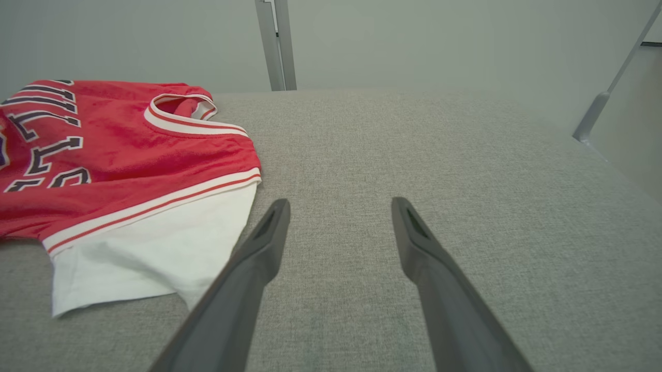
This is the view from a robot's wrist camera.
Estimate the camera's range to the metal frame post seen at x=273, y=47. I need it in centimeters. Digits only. 66.9
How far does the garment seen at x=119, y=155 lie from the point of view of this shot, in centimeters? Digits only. 23.0
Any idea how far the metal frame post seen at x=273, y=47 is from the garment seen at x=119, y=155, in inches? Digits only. 21.9
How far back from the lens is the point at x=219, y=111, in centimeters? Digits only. 35.2
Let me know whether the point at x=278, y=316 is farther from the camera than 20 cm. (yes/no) No.
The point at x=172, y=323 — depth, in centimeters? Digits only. 15.2
